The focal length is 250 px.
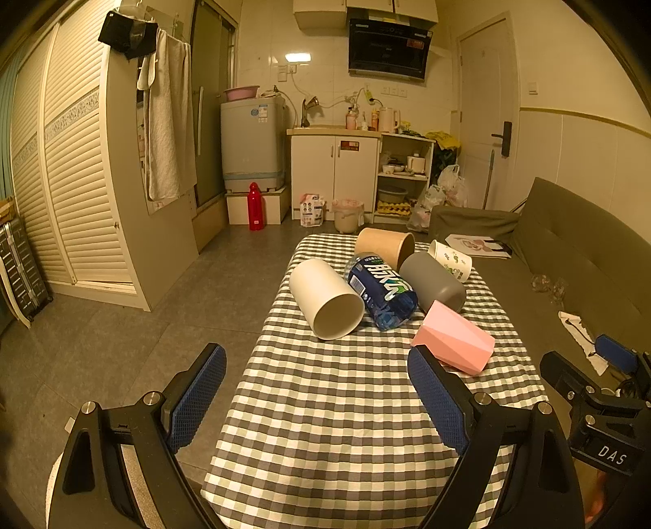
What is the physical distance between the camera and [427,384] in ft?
0.29

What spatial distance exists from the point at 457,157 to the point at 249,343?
229.2cm

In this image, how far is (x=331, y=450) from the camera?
0.19 metres

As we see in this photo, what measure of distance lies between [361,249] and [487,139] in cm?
183.2

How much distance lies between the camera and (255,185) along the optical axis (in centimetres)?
183.3

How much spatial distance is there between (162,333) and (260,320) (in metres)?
0.47

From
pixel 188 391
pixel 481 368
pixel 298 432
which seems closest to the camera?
pixel 188 391

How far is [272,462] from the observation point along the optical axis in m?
0.18

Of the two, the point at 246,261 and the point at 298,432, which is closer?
the point at 298,432

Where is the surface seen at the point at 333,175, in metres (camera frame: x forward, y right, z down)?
(1.927, 0.148, -0.840)

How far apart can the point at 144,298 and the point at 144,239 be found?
296 mm

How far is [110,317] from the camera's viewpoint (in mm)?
1003

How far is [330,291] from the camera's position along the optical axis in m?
0.29

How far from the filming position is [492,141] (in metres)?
1.29

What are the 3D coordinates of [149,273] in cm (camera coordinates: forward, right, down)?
(107.1, -84.3, -2.7)

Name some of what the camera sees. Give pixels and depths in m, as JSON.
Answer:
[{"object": "checked table", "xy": [337, 411], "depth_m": 0.226}, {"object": "pink faceted cup", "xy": [453, 338], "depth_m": 0.245}, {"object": "grey cup", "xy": [433, 281], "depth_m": 0.328}, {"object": "white leaf-print cup", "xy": [449, 261], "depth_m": 0.403}, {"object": "brown paper cup", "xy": [384, 246], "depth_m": 0.402}, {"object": "blue printed cup", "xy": [382, 291], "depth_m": 0.303}]

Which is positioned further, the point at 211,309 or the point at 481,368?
the point at 211,309

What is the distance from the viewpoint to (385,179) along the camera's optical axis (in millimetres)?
2056
